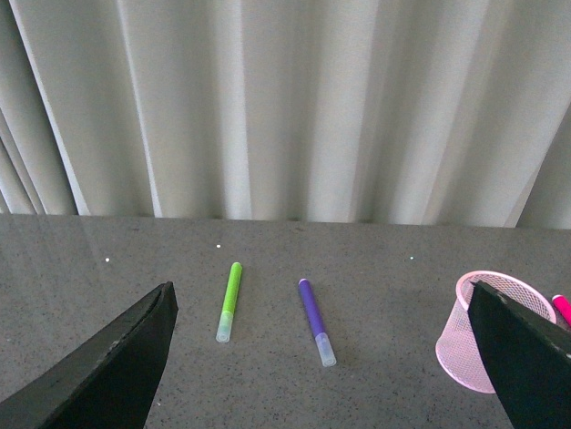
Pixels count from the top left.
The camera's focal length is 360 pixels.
Let me know the depth of the surface at (x=132, y=399). [centimetres] No need to be exact. Reply in plain English.
Answer: Roughly 8 centimetres from the viewpoint.
Compute the depth of the surface at (x=49, y=64) in camera coordinates. [centimetres] No need to be exact. Reply in plain English.
Answer: 50 centimetres.
Distance of the surface at (x=291, y=248) from the lens (centimetres)? No need to be exact. Reply in plain English.
Answer: Looks like 59 centimetres.
Q: distance between the surface at (x=204, y=271) and the surface at (x=274, y=34) (centimetres)? No need to be exact. Reply in plain English.
Answer: 34 centimetres
Please tell me the depth of the surface at (x=204, y=271) as seen from the camera. [centimetres] No need to be exact. Reply in plain English.
Answer: 53 centimetres or so.
Which one's further back, the surface at (x=253, y=160) or the surface at (x=274, y=34)? Reply in plain English.
Answer: The surface at (x=253, y=160) is the farther one.
Range to the surface at (x=120, y=85) (centimetres)? No need to be exact. Reply in plain English.
Answer: Maybe 55 centimetres.
